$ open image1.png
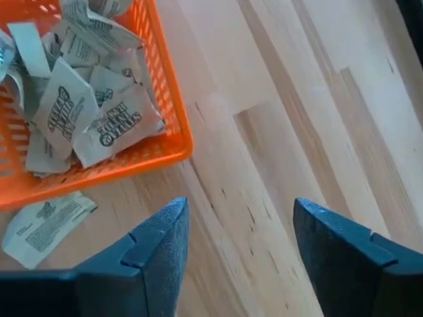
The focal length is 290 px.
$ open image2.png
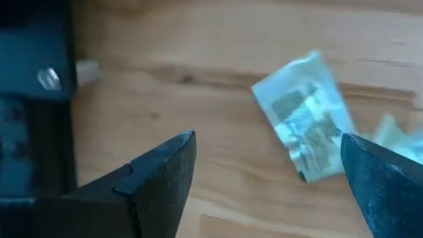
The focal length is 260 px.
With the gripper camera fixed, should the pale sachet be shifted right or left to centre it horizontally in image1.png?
right
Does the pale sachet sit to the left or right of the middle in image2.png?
right
